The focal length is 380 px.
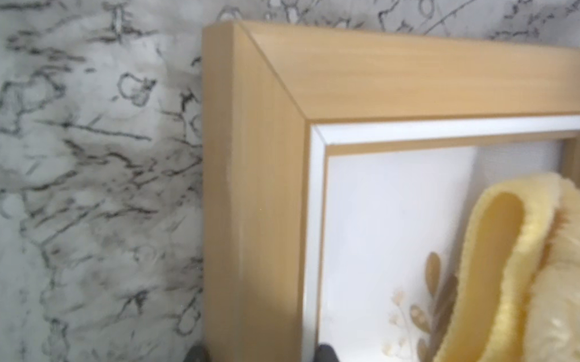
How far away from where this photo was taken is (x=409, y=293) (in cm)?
11.7

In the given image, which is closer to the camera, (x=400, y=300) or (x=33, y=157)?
(x=33, y=157)

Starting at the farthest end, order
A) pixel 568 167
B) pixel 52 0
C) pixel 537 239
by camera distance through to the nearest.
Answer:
pixel 568 167 → pixel 537 239 → pixel 52 0

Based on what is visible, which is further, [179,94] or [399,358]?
[399,358]

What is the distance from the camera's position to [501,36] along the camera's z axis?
0.422ft

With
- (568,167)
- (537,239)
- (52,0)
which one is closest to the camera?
(52,0)

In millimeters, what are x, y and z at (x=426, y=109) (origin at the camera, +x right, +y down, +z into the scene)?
(29, -15, 87)

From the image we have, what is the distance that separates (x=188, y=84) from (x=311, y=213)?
0.036 meters

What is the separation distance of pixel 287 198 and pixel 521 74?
0.227ft

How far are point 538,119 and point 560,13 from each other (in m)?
0.059

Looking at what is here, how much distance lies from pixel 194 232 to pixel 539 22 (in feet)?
0.435

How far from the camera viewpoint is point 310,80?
0.069 m

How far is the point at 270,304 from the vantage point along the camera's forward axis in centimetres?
7.5

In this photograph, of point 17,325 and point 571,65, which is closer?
point 17,325

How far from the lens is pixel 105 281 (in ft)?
0.266

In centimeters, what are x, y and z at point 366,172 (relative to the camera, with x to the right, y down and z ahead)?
(1.8, -0.2, 9.7)

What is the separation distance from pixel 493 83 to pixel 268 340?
0.246 ft

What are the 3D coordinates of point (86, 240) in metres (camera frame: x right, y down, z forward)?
(-0.043, 0.012, 0.077)

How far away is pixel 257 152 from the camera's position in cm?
6.7

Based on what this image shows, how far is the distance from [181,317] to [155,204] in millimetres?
28

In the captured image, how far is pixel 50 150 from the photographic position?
0.069m

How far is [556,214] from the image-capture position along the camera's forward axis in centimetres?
11.1

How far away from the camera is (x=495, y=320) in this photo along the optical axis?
0.111m
